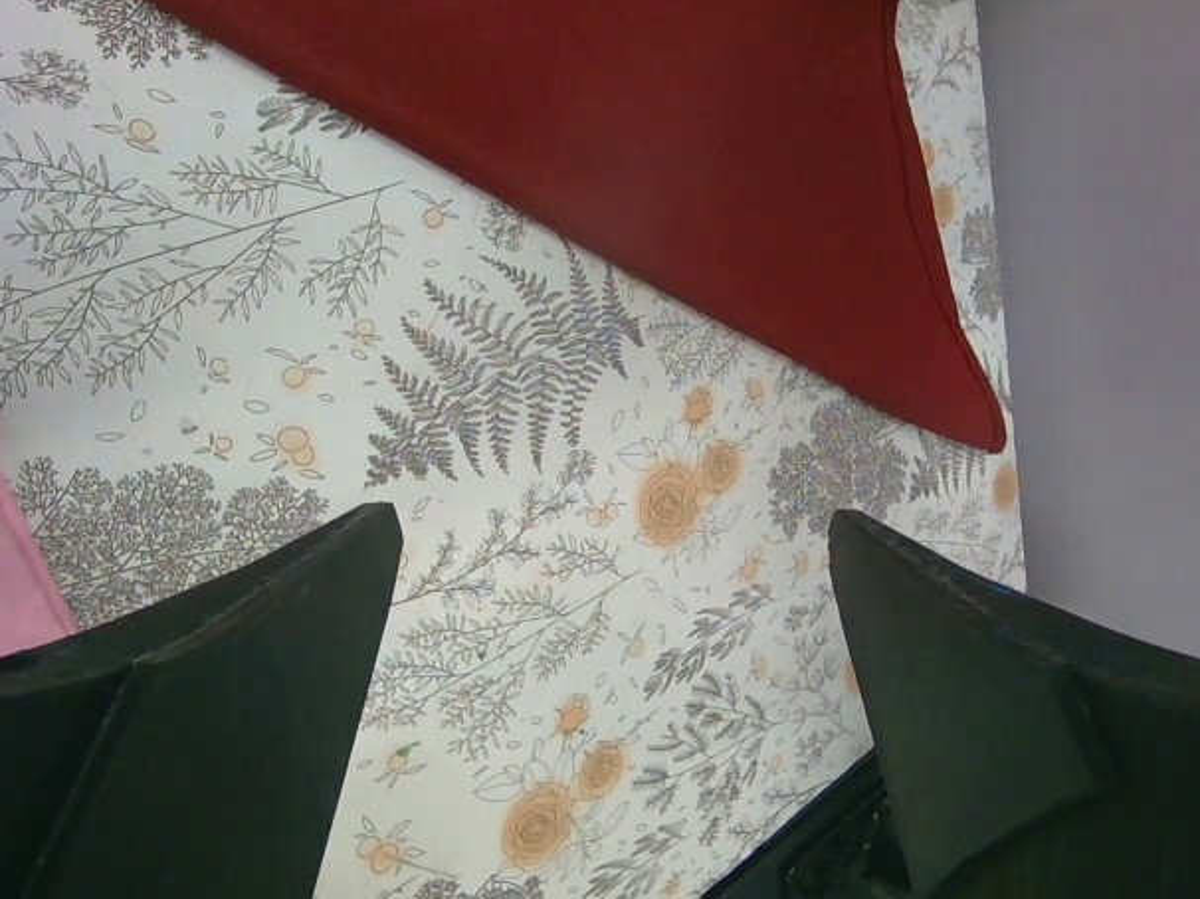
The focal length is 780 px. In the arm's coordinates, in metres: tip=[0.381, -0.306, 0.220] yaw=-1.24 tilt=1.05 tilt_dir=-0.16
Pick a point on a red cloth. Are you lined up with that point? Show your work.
Red cloth: at (694, 107)
Spot straight below the gripper: (299, 472)
Gap right in the image ≈ 0.196 m
Gap up in the image ≈ 0.184 m
Image right, in the arm's axes = (cos(yaw), sin(yaw)) = (cos(-1.24), sin(-1.24)) = (0.325, -0.946)
Image up, in the arm's axes = (-sin(yaw), cos(yaw)) = (0.946, 0.325)
Move = gap right × image right + gap up × image up = 0.196 × (0.325, -0.946) + 0.184 × (0.946, 0.325) = (0.238, -0.126) m
Goal = tip + move = (0.381, -0.306) + (0.238, -0.126) = (0.619, -0.432) m
Distance to move = √(0.238² + (-0.126)²) = 0.269 m
Lined up (within 0.02 m)? 0.269 ≥ 0.02, so no
